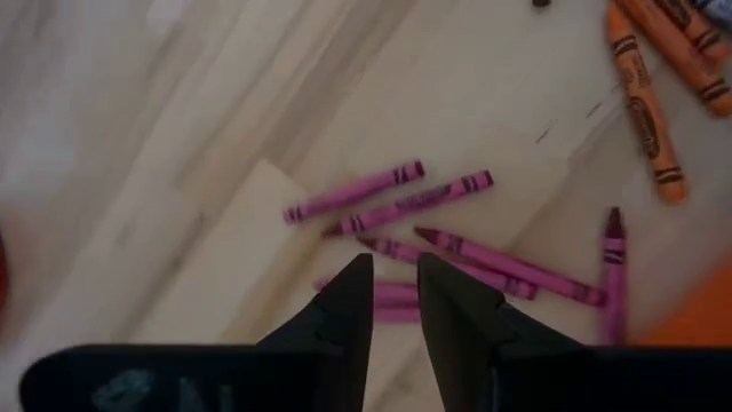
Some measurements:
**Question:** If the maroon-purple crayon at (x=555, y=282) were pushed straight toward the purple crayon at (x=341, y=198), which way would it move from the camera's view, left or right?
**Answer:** Left.

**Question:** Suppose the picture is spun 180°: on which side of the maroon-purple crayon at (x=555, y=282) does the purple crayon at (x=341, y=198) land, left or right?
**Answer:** Right.

